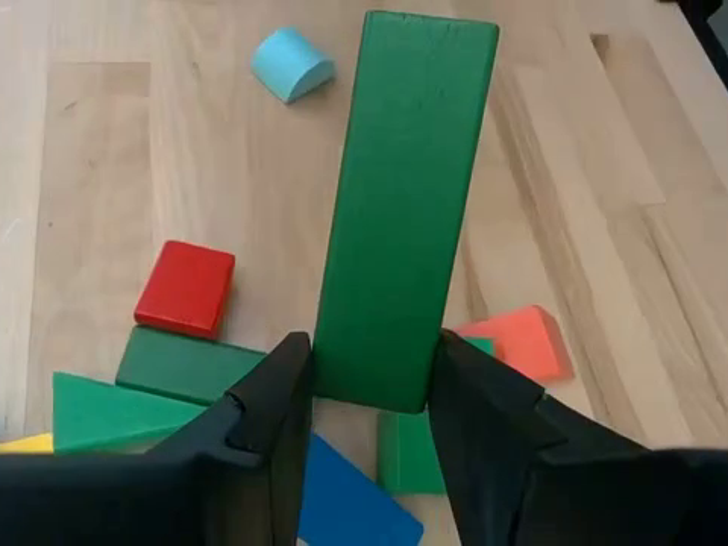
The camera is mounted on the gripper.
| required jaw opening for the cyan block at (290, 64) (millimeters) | 36 |
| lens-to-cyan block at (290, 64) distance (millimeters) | 249 |
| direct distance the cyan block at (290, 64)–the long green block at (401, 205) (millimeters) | 188 |
